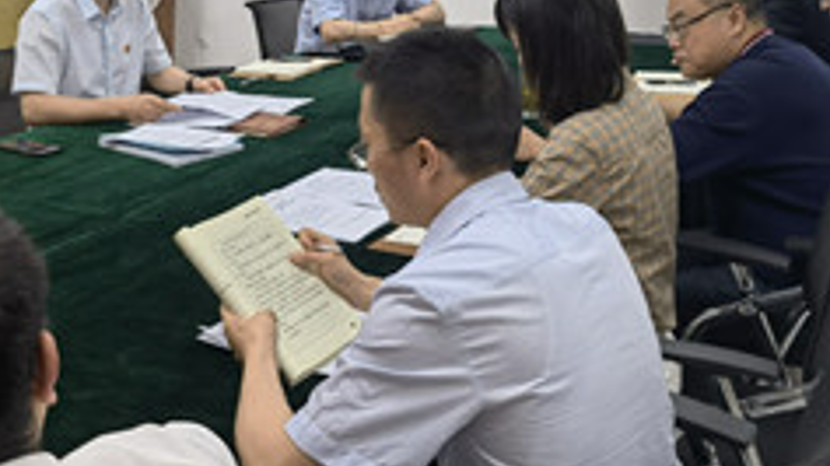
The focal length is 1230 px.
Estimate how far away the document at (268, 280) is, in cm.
196.0
